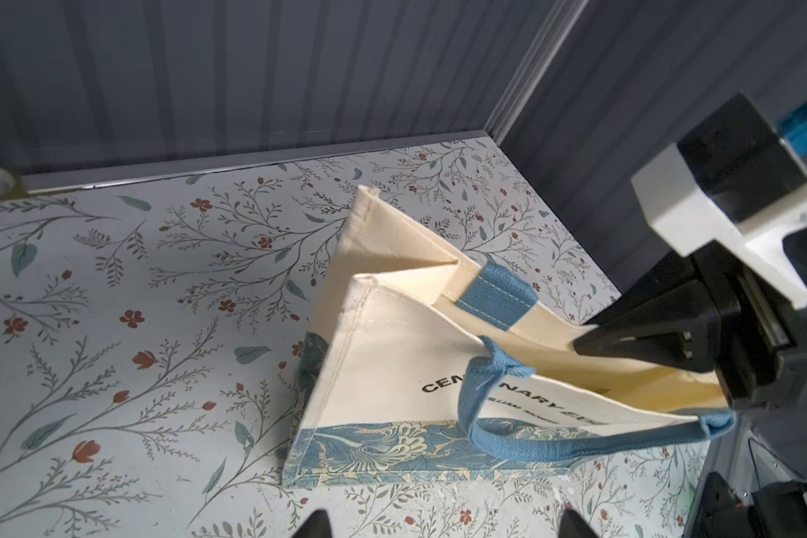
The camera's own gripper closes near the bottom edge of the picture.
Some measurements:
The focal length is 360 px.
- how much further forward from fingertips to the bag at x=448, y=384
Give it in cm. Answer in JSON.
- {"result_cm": 10}
